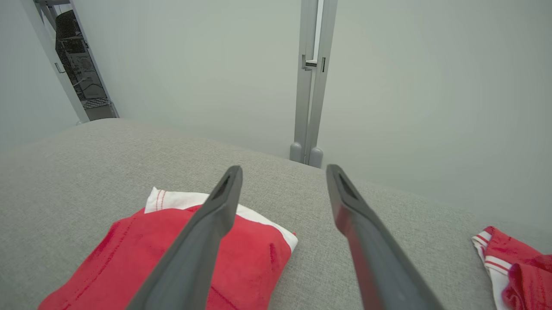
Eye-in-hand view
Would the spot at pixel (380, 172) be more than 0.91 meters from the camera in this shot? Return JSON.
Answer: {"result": false}
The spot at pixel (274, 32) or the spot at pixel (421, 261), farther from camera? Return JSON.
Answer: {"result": "spot at pixel (274, 32)"}
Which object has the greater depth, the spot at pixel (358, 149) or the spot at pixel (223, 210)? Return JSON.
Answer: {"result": "spot at pixel (358, 149)"}
